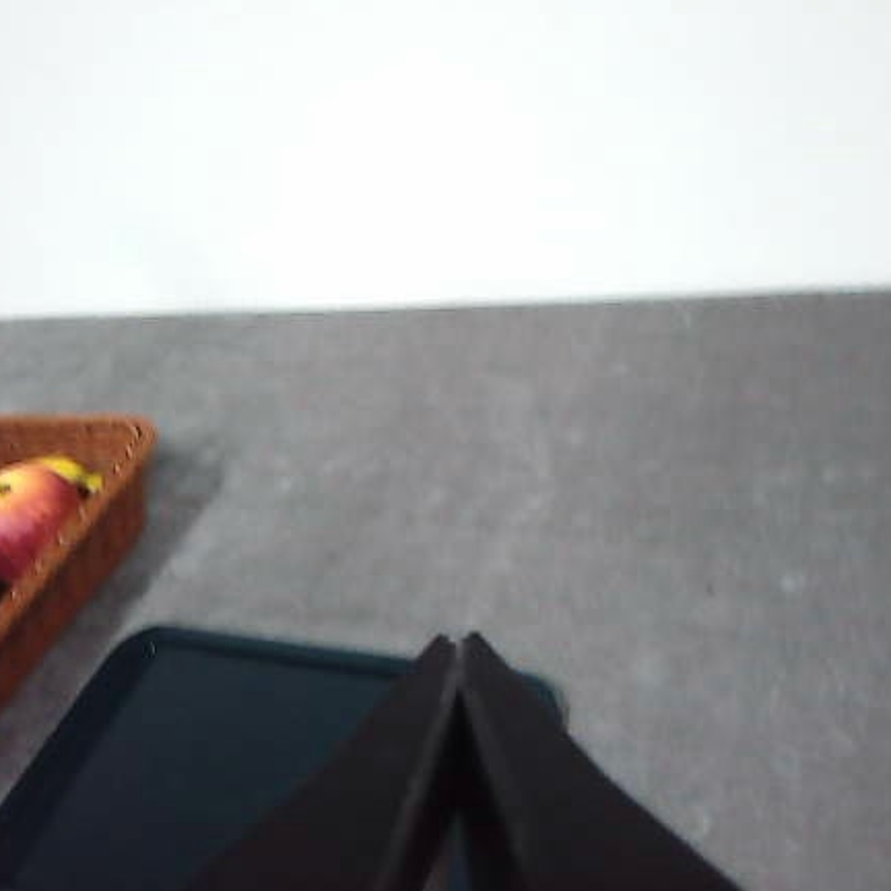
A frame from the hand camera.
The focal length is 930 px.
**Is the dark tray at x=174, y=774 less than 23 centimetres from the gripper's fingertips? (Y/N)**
N

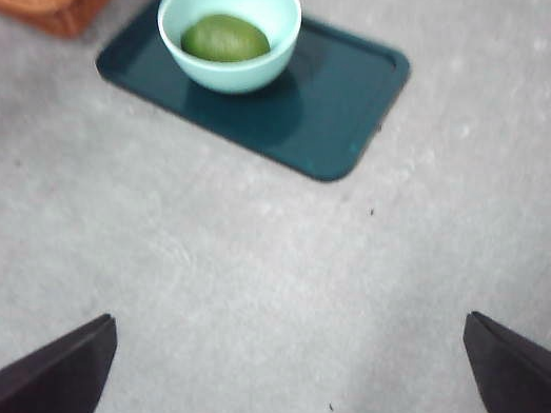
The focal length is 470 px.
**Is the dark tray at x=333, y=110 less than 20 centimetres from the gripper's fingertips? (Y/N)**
N

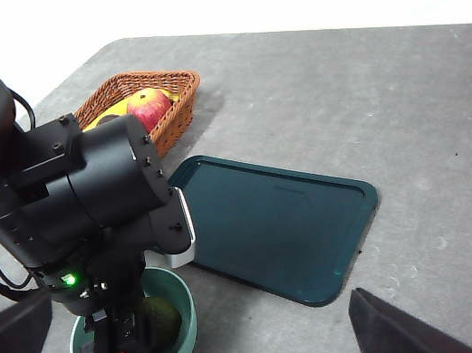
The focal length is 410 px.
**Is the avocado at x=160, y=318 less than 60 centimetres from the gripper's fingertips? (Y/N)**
Y

